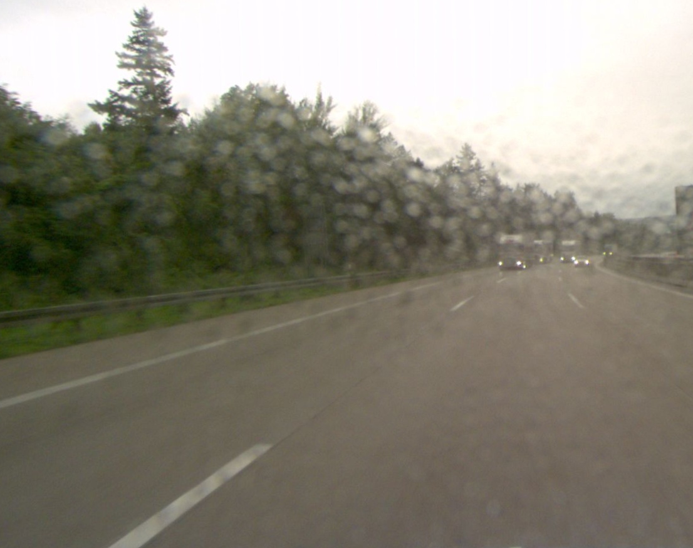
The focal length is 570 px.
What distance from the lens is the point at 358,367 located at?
363 inches

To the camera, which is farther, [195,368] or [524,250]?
[524,250]

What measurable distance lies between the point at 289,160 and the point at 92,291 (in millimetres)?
23247

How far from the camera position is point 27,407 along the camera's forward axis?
8427mm

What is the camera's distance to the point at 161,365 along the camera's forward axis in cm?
1096

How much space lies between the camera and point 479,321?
14.2 m

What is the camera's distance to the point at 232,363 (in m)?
10.4

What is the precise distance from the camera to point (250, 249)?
33881 mm

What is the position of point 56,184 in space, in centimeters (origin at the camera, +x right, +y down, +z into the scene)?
(-857, -286, 2156)

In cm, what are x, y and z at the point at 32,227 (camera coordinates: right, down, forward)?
(-861, -140, 2023)

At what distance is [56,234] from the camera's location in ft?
67.8

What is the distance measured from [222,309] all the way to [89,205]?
17.7ft

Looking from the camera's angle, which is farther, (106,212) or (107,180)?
(107,180)

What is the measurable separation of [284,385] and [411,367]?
6.11 feet

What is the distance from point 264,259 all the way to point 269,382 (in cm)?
2462

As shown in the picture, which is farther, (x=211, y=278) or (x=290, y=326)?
(x=211, y=278)

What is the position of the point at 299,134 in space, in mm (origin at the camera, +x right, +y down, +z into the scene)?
(-2910, -10684, 46442)

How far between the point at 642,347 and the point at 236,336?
9.12m

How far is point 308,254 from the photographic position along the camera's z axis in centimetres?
3652

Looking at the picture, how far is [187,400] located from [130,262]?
16.3 m

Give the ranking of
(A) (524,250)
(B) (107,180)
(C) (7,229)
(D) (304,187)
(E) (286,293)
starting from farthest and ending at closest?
1. (A) (524,250)
2. (D) (304,187)
3. (B) (107,180)
4. (E) (286,293)
5. (C) (7,229)

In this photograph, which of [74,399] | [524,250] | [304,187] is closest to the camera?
[74,399]

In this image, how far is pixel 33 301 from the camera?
64.4 ft
